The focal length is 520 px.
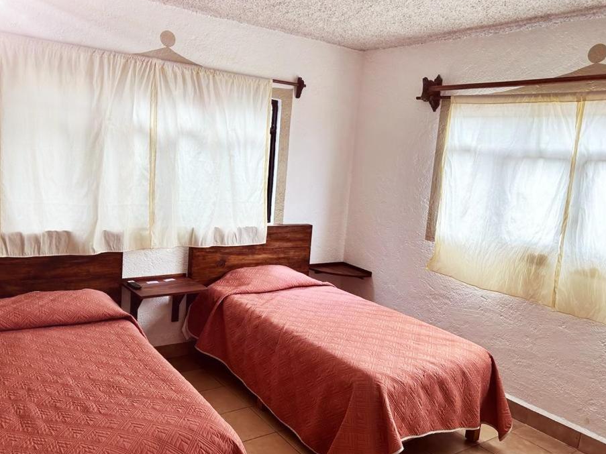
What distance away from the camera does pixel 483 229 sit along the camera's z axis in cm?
321

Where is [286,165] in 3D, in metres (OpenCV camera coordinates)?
(-0.12, -0.45, 3.84)

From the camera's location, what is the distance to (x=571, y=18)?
9.11 feet

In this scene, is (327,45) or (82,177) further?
(327,45)

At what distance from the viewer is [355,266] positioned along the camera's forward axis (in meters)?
4.24

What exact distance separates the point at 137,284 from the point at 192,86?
128 cm

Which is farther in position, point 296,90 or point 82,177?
point 296,90

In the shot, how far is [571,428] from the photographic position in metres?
2.85

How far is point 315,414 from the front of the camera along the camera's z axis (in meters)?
2.44

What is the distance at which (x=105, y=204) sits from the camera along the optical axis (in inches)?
120

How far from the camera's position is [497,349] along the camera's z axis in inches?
127

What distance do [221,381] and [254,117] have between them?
69.0 inches

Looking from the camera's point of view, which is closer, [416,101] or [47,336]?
[47,336]

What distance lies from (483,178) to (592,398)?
1.37m

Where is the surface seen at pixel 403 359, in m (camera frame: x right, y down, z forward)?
(0.49, 0.64, 2.50)

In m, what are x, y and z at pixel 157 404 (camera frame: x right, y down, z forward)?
(-0.53, 0.65, 1.90)

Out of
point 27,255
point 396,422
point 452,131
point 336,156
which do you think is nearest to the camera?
point 396,422

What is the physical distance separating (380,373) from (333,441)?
36 centimetres

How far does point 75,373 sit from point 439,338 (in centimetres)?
179

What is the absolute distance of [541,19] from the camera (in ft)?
9.45

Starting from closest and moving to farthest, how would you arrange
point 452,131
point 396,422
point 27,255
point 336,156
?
1. point 396,422
2. point 27,255
3. point 452,131
4. point 336,156

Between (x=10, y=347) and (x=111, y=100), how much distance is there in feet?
4.79

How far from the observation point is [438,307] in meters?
3.60
